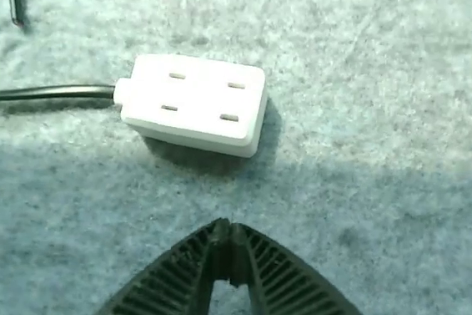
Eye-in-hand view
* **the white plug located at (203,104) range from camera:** 13.2 centimeters.
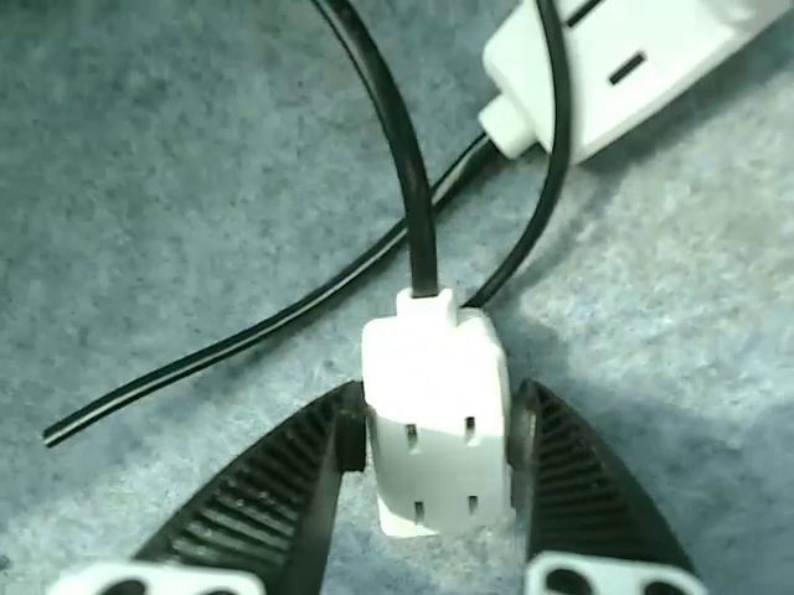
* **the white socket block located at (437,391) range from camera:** 11.1 centimeters.
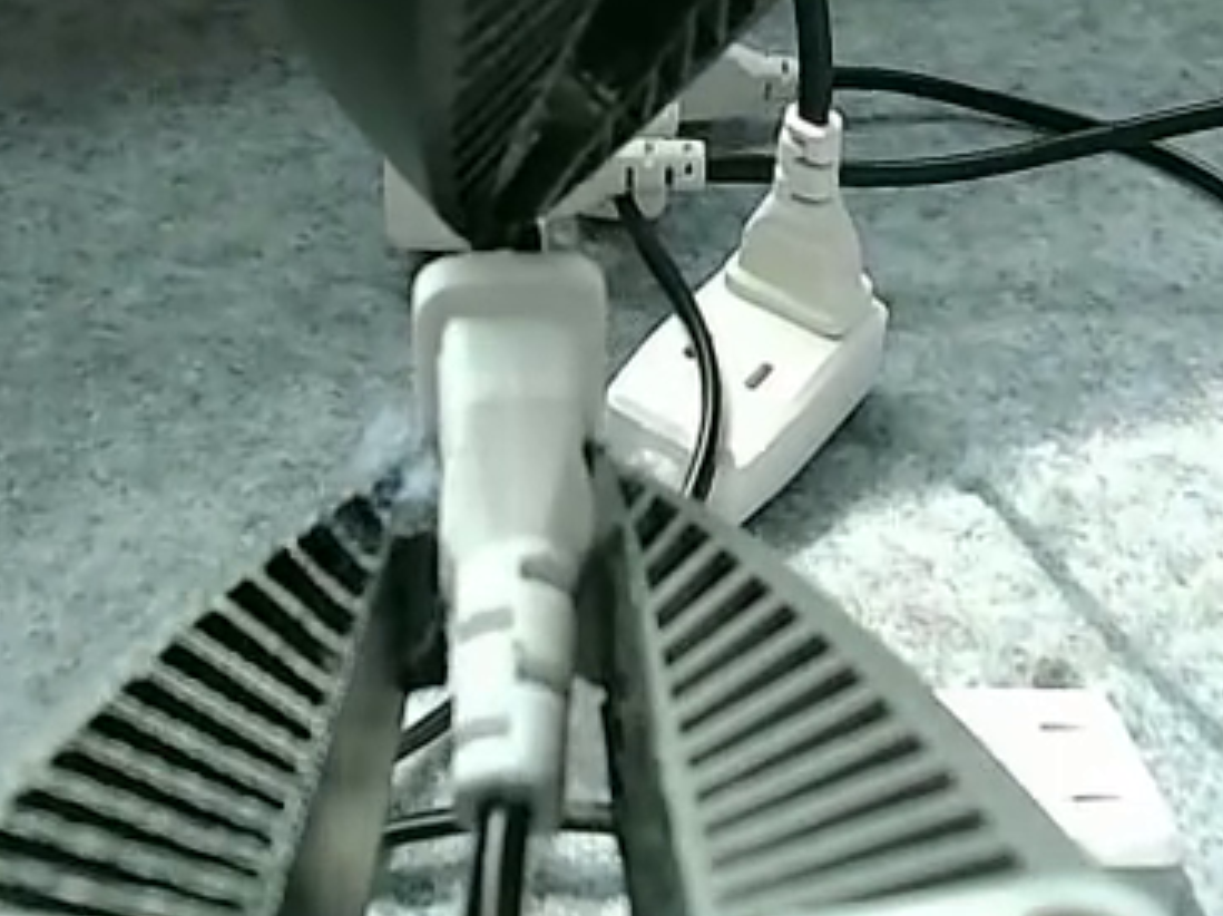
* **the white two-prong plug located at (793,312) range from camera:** 27.6 centimeters.
